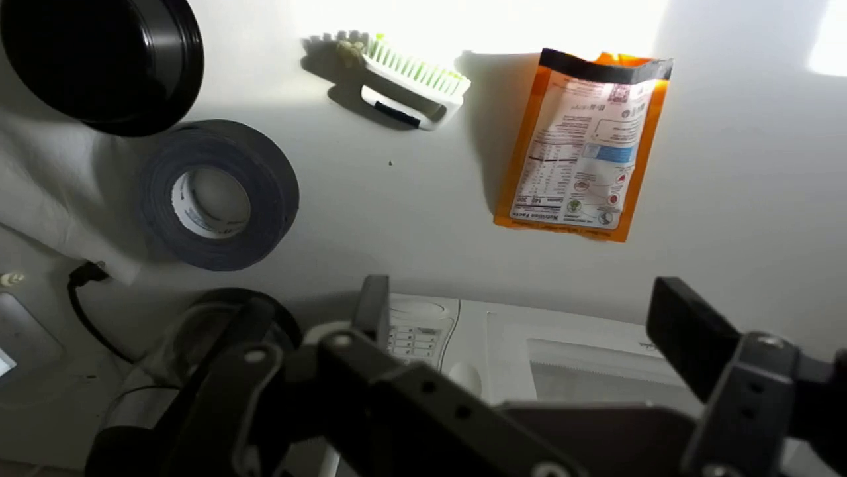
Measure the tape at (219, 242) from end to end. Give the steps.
Physical span ≈ 14.4 cm
Edges: (157, 150), (280, 239)
Span in the image = √((280 - 157)² + (239 - 150)²) = 152 px
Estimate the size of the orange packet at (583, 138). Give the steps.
Physical span ≈ 17.9 cm
Edges: (559, 231), (607, 53)
Span in the image = √((607 - 559)² + (231 - 53)²) = 184 px
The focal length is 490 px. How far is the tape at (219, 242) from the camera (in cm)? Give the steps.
Distance = focal length × physical span / span in the image = 490 × 14.4 / 152 = 46.4 cm
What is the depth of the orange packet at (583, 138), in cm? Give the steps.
Distance = focal length × physical span / span in the image = 490 × 17.9 / 184 = 47.7 cm
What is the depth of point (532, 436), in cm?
7.6
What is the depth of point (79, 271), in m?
0.569
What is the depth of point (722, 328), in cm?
12.5
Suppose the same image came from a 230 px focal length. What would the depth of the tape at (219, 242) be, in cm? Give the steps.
Distance = focal length × physical span / span in the image = 230 × 14.4 / 152 = 21.8 cm
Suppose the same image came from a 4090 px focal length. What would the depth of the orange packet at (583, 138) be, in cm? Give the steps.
Distance = focal length × physical span / span in the image = 4090 × 17.9 / 184 = 397.9 cm
